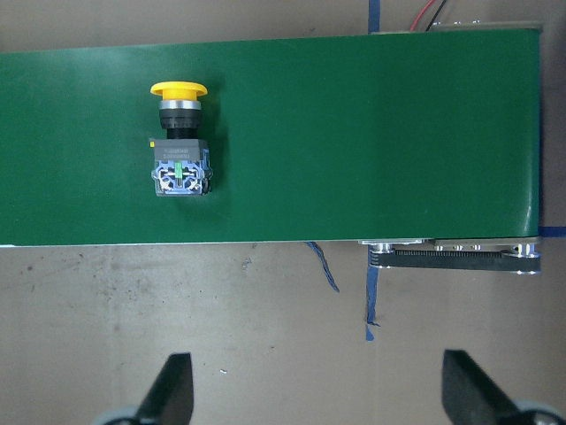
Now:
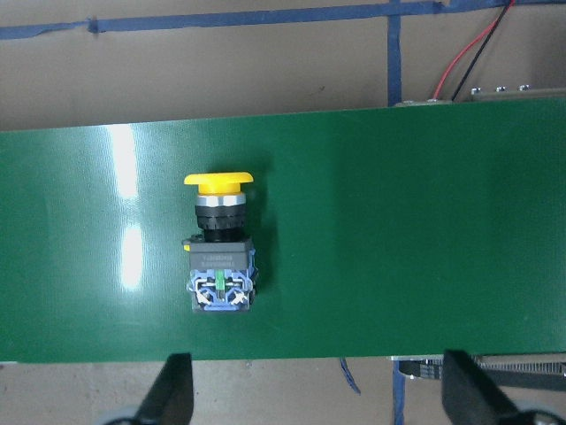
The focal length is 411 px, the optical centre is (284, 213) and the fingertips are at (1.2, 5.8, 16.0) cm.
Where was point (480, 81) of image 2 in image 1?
[450, 18]
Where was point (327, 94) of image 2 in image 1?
[316, 33]
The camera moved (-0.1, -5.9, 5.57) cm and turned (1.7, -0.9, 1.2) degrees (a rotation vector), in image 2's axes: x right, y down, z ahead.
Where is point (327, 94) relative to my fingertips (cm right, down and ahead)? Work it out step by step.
In image 1: (316, 33)
Lens distortion: small
Without the rotation = (316, 33) rotated by (-1.7, 0.9, -1.2) degrees = (318, 46)
Parallax in y = 46 − 94 = -48 px
Pixels from centre = 46 − 213 = -167 px
Depth = (focal length × move down − pixels from centre × move ahead) / parallax = (411 × (-5.9) − (-167) × 5.57) / (-48) = (-2424.9 − (-930.19)) / (-48) = -1494.71 / (-48) = 31.1 cm
Right of the camera = (x − centre x) × depth / focal length = (327 − 284) × 31.1 / 411 = 3.3 cm
Down from the camera = (y − centre y) × depth / focal length = (94 − 213) × 31.1 / 411 = -9.0 cm
Offset = (right, down, depth) − fingertips = (3.3, -9.0, 31.1) − (1.2, 5.8, 16.0) = (2.1, -14.8, 15.1) cm
Between the fingers? no
